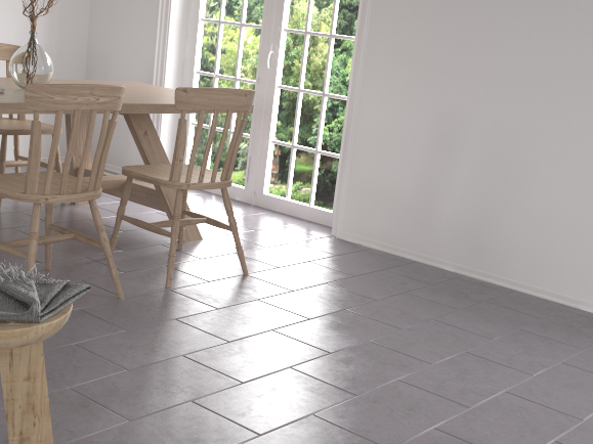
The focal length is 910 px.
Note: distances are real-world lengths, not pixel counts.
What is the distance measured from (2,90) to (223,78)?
2.15 m

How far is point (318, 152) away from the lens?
5732 millimetres

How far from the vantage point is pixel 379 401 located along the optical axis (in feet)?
10.1

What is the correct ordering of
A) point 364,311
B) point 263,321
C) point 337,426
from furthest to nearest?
point 364,311, point 263,321, point 337,426

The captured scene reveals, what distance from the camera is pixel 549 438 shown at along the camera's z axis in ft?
9.72

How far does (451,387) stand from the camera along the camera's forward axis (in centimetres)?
330

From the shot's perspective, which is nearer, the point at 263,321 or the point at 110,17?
the point at 263,321

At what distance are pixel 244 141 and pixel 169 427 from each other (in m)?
3.62

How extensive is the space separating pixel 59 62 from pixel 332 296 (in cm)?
337

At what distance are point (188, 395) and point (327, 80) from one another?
10.2 feet

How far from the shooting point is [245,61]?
607 cm

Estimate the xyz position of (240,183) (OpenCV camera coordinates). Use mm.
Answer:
(-385, -261, 6198)

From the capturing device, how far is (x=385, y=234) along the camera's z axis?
17.2 ft

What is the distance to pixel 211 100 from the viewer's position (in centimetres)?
402

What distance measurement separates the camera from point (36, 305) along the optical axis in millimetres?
2129

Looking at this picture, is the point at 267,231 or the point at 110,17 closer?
the point at 267,231

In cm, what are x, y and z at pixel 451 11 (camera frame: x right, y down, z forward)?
(82, -111, 484)

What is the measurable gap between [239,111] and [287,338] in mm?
1152

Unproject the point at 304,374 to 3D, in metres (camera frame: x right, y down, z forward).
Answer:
(0.03, 0.55, 3.25)

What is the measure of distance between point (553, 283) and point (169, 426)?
8.39 feet

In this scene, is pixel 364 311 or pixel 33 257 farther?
pixel 364 311

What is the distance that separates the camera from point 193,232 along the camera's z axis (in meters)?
4.96

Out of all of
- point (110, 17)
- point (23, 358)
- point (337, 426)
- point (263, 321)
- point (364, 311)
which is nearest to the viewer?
point (23, 358)
